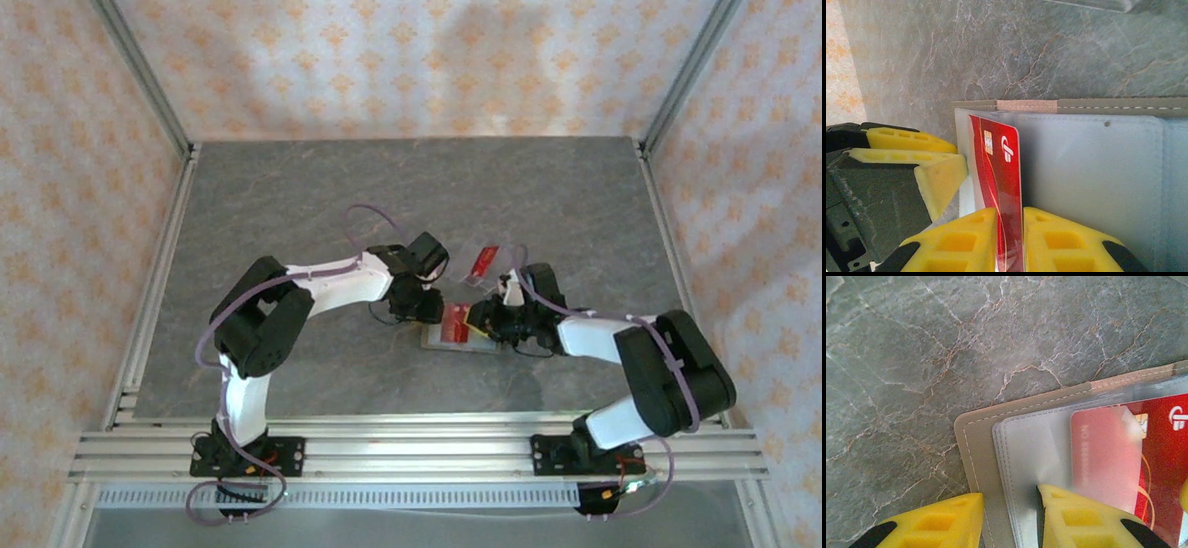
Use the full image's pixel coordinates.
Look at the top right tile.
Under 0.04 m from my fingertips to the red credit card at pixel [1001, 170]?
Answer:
yes
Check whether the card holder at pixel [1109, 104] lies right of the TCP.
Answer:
yes
